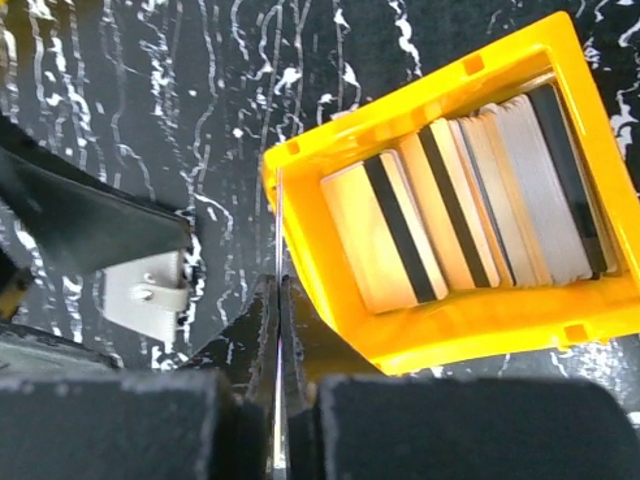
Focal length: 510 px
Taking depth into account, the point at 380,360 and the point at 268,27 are 217 millimetres apart.
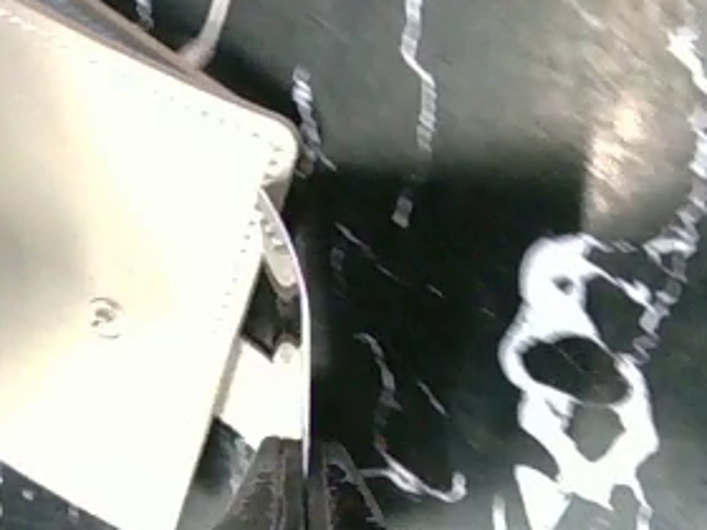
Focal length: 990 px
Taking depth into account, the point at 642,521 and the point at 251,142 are 87 millimetres apart.
